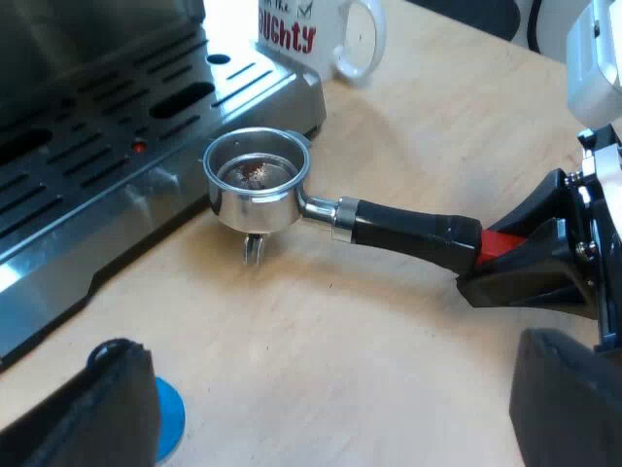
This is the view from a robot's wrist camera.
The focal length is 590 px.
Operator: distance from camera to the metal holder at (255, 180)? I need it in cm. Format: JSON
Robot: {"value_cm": 35.2}
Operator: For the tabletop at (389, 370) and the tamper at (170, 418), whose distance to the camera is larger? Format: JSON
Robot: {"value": "tabletop"}
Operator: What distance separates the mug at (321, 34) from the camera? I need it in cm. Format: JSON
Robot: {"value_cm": 50.6}
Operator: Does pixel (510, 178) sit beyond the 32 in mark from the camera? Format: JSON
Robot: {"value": false}
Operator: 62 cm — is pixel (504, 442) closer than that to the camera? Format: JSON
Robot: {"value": true}
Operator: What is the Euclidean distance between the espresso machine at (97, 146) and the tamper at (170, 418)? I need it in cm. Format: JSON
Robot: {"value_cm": 17.9}
